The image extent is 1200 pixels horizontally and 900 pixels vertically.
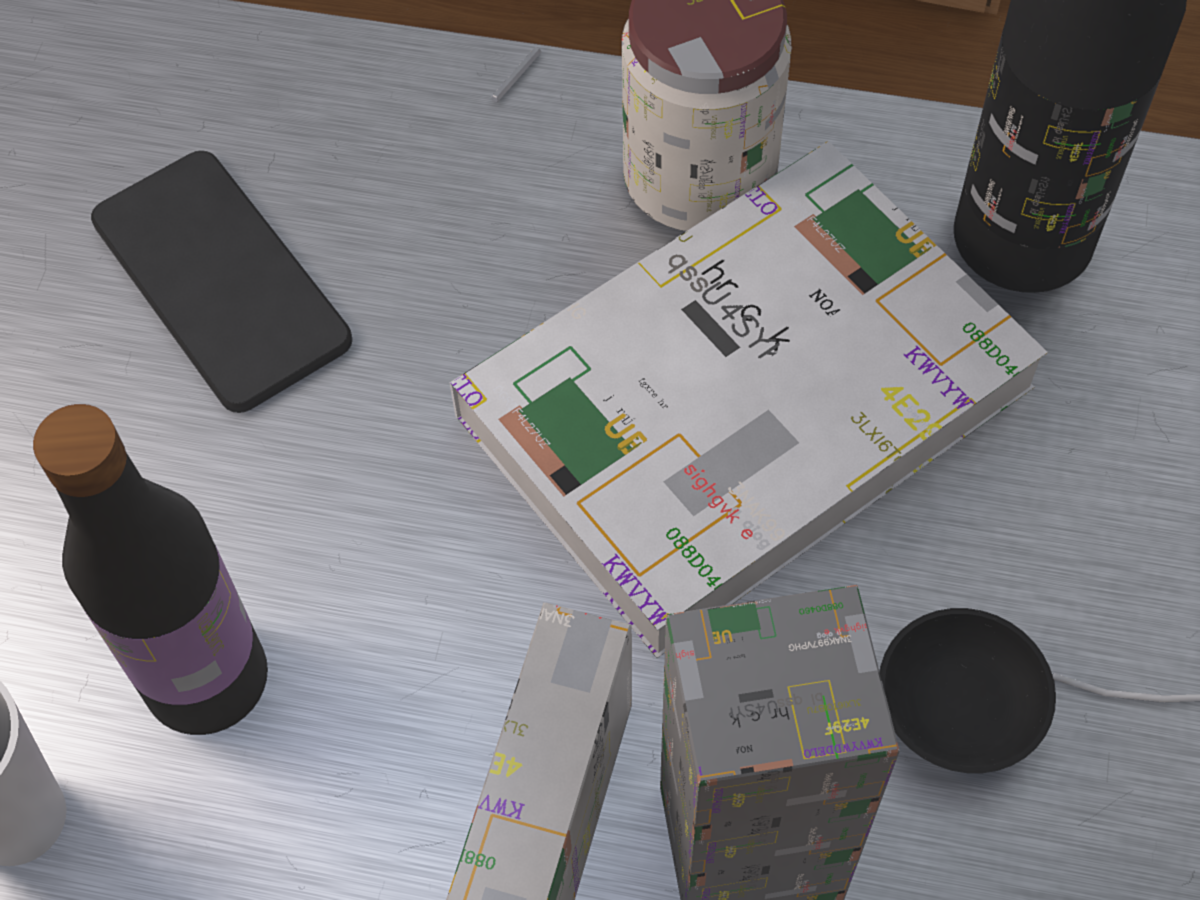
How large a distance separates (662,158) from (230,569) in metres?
0.301

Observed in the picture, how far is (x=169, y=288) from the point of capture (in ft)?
3.176

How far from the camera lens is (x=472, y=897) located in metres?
0.720

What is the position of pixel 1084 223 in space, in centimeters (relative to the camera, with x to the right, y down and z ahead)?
(24.3, -11.4, 91.8)

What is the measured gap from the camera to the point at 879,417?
892 millimetres

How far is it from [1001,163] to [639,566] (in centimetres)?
26.7

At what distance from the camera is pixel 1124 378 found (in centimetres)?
94.0

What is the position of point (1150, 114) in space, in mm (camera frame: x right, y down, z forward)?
(582, -355, 1933)

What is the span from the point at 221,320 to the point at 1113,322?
0.467m

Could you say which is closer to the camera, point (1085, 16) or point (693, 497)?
point (1085, 16)

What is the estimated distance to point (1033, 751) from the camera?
2.772 ft

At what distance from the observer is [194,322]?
95.7 centimetres

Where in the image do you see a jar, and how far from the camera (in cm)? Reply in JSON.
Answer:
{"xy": [702, 103], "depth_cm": 89.2}

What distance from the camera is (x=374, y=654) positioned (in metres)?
0.874

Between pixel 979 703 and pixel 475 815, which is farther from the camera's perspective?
pixel 979 703

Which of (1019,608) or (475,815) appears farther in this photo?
(1019,608)

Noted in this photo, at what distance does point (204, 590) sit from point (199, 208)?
30.9 centimetres

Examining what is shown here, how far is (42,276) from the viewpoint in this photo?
0.983m
